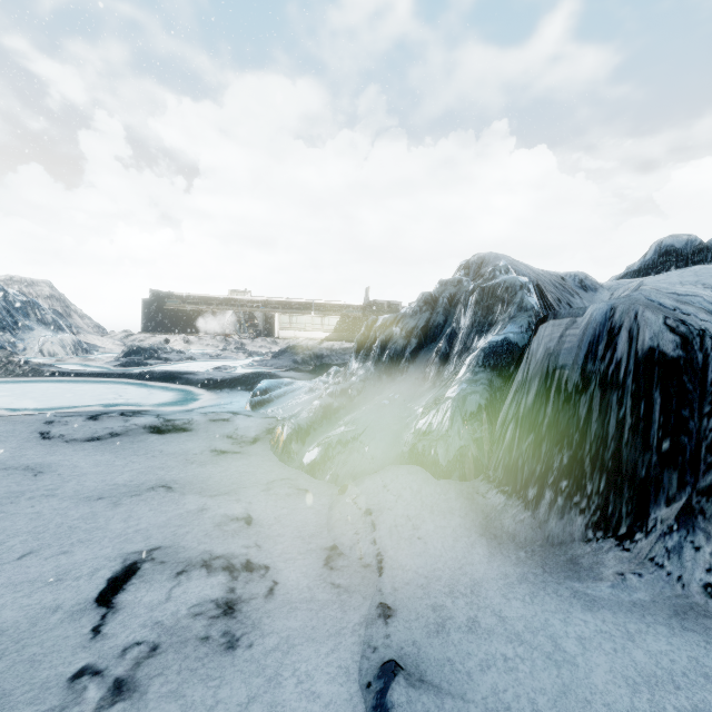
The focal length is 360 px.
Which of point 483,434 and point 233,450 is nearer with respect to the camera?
point 483,434

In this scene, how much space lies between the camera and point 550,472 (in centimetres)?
410

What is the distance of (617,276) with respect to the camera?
16812 mm

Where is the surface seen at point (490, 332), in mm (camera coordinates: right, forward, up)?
(2365, 6281, 422)

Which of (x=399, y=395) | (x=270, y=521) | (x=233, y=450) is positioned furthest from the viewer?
(x=233, y=450)

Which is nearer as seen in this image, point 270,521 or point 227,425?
point 270,521

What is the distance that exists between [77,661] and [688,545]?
195 inches

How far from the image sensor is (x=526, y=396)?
461 centimetres

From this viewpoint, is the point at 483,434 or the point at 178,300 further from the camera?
the point at 178,300

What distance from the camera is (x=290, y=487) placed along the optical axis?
619 centimetres

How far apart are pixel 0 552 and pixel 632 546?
6.77m

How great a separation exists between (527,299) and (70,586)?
7.06 meters

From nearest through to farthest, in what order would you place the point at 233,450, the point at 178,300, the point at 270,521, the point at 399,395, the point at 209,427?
the point at 270,521, the point at 399,395, the point at 233,450, the point at 209,427, the point at 178,300

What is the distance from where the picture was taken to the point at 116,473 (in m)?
6.52

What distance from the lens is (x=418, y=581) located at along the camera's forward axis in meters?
3.75

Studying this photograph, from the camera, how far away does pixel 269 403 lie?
11.6 metres

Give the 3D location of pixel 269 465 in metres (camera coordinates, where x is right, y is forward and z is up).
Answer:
(-1.75, 7.21, -2.22)

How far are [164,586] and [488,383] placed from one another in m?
4.78

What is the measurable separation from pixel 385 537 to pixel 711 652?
2.90 m

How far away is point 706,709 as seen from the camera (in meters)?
2.06

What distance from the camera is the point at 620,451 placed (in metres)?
3.55

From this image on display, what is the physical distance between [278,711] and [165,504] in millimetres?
3698

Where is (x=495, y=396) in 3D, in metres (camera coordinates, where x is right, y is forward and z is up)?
(2.10, 5.36, -0.61)
